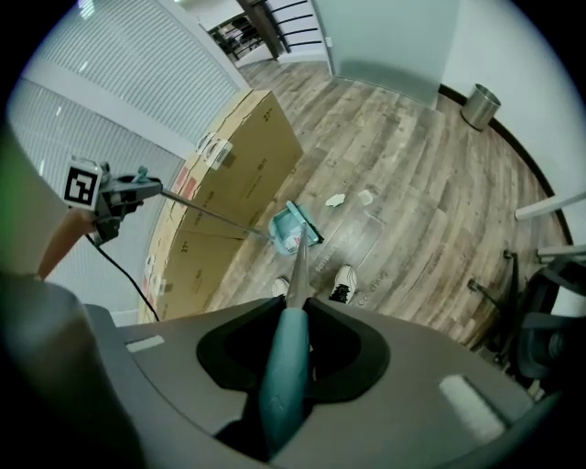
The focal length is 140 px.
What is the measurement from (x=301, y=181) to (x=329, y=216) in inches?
10.72

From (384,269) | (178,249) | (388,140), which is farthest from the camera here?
(388,140)

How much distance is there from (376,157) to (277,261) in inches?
32.47

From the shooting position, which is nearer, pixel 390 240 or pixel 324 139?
pixel 390 240

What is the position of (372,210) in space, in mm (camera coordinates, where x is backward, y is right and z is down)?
(-643, 385, -112)

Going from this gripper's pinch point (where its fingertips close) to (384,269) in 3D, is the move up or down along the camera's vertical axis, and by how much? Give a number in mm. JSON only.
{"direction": "down", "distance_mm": 128}

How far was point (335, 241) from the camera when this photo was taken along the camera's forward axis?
687 millimetres

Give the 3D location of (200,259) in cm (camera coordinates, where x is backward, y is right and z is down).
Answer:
(-63.8, -50.2, 14.5)

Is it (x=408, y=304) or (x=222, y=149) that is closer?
(x=222, y=149)

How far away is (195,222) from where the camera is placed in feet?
1.651

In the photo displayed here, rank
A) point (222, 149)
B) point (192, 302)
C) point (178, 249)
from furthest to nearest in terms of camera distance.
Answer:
point (192, 302), point (178, 249), point (222, 149)

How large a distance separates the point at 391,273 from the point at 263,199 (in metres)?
0.784

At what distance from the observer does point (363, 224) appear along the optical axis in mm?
651

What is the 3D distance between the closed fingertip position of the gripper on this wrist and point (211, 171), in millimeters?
534

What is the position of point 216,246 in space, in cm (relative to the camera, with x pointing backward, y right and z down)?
(-68.7, -43.2, 7.9)

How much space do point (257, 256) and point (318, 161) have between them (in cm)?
68.2

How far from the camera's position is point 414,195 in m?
0.573

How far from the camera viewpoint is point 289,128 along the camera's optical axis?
1.964 feet

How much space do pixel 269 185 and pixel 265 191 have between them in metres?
0.042

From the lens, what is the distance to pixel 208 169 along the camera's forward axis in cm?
42.8

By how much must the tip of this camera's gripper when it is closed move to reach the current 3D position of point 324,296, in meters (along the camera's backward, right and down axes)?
(-0.561, 0.154, 0.278)

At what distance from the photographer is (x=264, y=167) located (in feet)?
2.086

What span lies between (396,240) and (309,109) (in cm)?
109.1

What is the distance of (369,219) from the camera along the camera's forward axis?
642 millimetres

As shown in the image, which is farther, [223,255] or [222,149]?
[223,255]

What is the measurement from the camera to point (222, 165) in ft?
1.510

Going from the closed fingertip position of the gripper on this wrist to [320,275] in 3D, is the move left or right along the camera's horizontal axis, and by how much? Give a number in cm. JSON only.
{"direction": "right", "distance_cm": 13.5}
